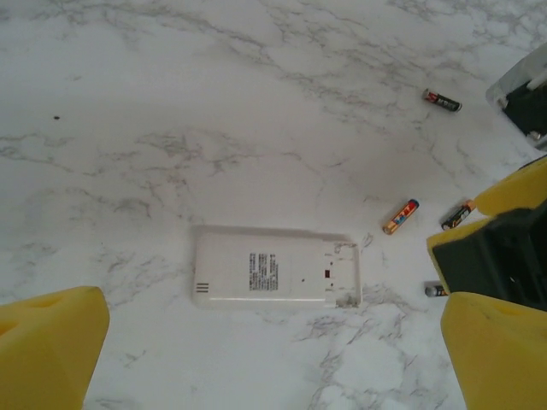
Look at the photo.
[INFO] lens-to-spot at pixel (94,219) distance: 23cm
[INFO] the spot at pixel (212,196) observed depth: 26cm
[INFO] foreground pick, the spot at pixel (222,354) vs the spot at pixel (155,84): the spot at pixel (222,354)
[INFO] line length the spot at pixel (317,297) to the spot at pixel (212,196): 11cm
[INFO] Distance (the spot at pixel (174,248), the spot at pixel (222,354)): 8cm
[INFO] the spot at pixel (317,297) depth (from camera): 24cm
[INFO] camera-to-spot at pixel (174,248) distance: 24cm
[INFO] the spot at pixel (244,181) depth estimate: 27cm
